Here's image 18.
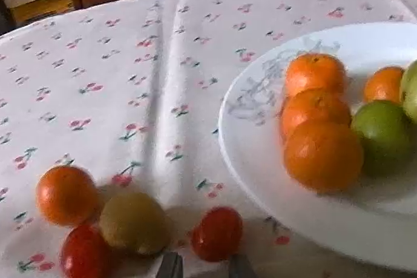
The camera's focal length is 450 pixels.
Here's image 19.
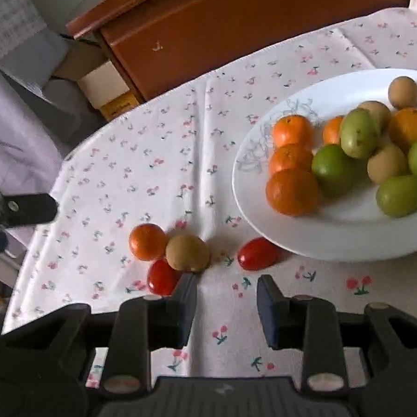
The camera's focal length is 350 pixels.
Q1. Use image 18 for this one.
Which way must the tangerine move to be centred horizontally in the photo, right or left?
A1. right

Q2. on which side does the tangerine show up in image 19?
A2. right

